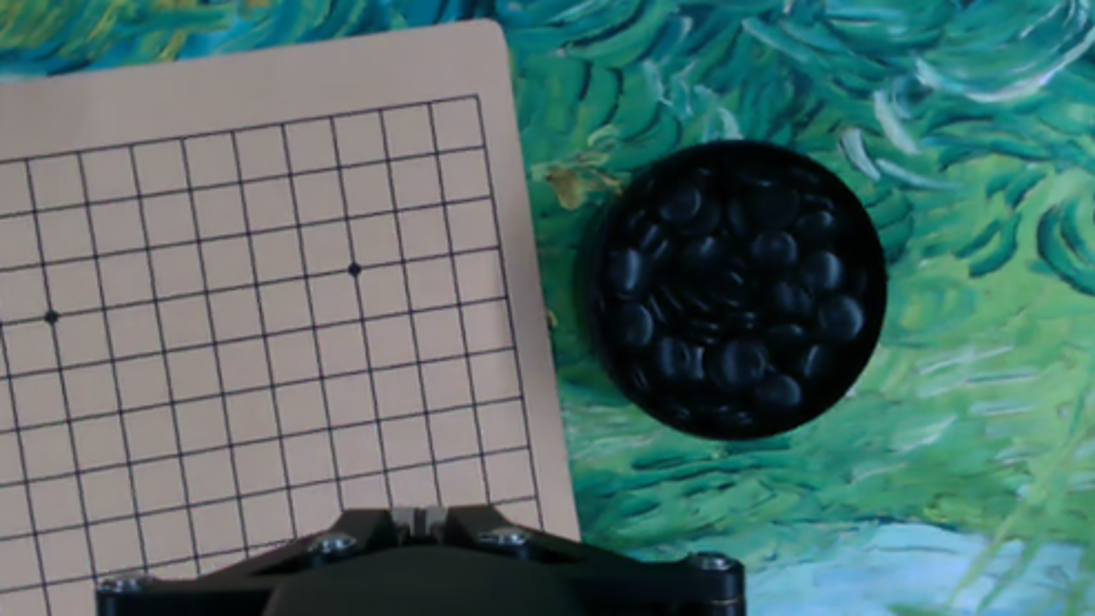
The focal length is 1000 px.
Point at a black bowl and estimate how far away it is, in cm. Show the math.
Position in the image: (737, 267)
Edge pixels: (584, 291), (885, 291)
Size in the image = 885 − 584 = 301 px
Actual size ≈ 13.2 cm
Distance from the camera = focal length × actual size ÷ size in the image = 1000 × 13.2 ÷ 301 = 43.9 cm
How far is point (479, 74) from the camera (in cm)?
46.5
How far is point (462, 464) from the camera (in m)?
0.469
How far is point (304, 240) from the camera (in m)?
0.461
